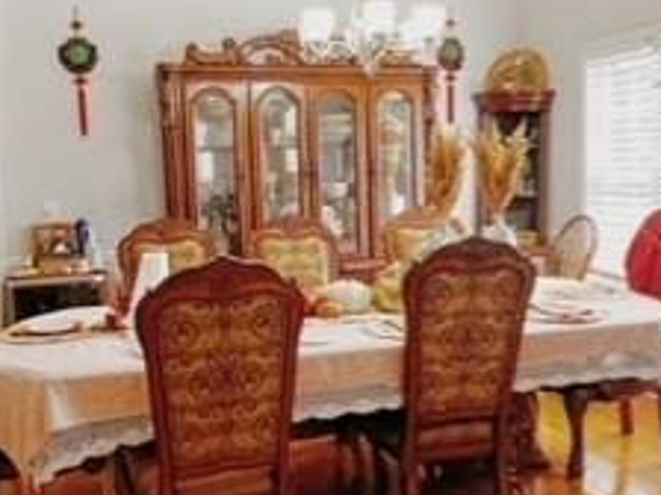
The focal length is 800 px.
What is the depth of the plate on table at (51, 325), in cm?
293.6
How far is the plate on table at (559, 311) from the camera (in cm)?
302.2
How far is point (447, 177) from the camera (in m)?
3.484
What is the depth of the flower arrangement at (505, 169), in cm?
313.5
